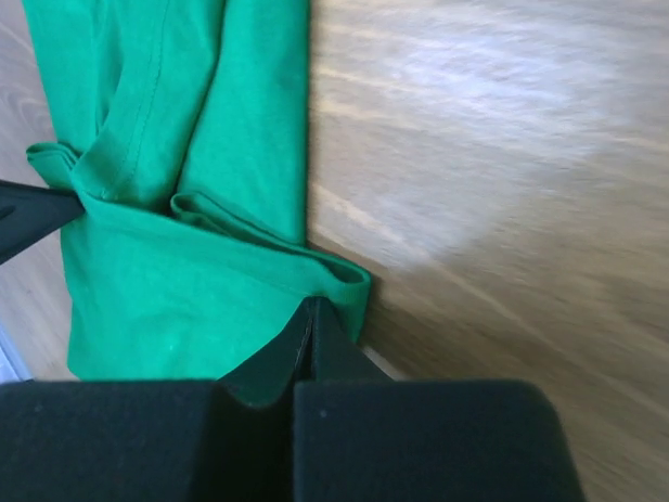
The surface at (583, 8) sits nine centimetres from the camera.
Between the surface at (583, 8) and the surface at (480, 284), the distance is seven centimetres.
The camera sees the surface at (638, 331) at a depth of nine centimetres.
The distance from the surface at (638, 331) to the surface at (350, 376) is seven centimetres.
